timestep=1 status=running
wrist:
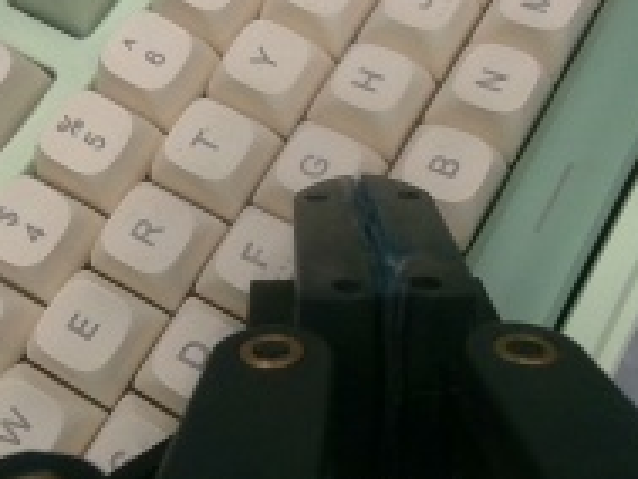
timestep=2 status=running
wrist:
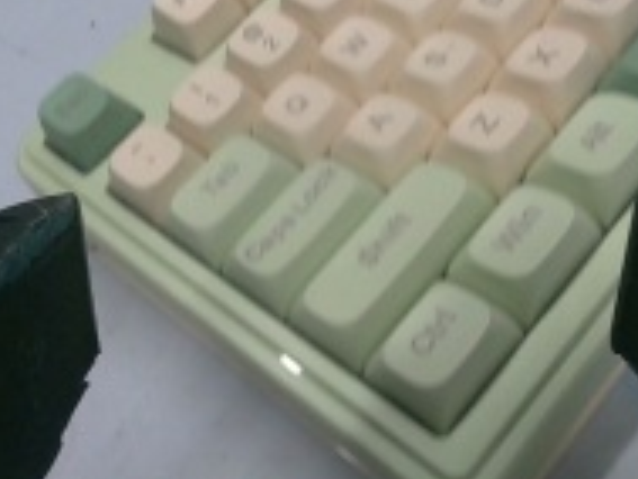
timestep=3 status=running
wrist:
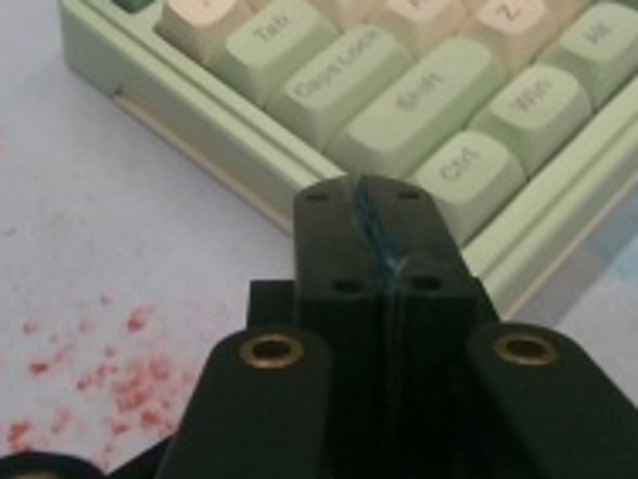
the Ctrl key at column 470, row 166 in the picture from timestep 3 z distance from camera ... 14.6 cm
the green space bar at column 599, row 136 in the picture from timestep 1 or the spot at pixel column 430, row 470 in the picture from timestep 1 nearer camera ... The spot at pixel column 430, row 470 in the picture from timestep 1
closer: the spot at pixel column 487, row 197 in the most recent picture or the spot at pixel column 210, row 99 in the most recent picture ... The spot at pixel column 487, row 197 in the most recent picture
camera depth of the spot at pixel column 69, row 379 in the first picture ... 11.5 cm
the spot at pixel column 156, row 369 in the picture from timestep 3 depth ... 16.2 cm
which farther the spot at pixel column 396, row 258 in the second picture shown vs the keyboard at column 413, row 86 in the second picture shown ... The keyboard at column 413, row 86 in the second picture shown
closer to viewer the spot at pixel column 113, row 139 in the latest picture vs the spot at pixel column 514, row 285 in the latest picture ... The spot at pixel column 514, row 285 in the latest picture
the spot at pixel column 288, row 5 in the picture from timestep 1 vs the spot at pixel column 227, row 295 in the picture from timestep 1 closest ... The spot at pixel column 227, row 295 in the picture from timestep 1
